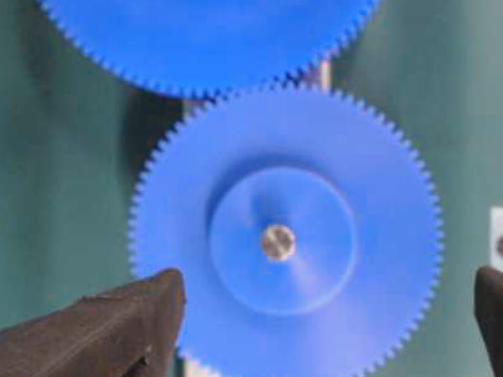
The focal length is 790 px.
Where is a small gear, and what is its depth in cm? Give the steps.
Position in the image: (290, 204)
Endpoints: (131, 215), (440, 259)
Size in pixels = √((440 − 131)² + (259 − 215)²) = 312 px
Physical size ≈ 12.4 cm
Depth = focal length × physical size ÷ size in pixels = 790 × 12.4 ÷ 312 = 31.4 cm
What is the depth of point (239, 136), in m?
0.31
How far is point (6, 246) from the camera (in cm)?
37.2
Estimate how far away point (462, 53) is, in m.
0.37
